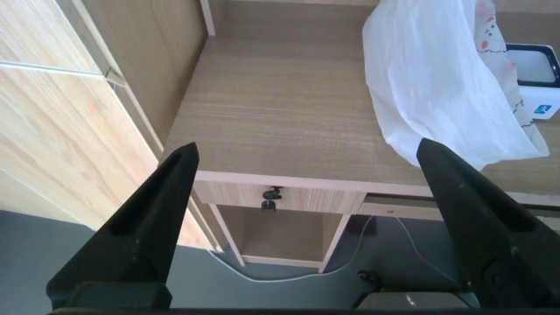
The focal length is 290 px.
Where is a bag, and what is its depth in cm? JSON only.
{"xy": [437, 79], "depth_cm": 35.1}
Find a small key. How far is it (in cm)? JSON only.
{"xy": [272, 197], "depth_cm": 44.5}
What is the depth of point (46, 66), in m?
0.361
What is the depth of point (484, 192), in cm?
9.4
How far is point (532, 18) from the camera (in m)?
0.647
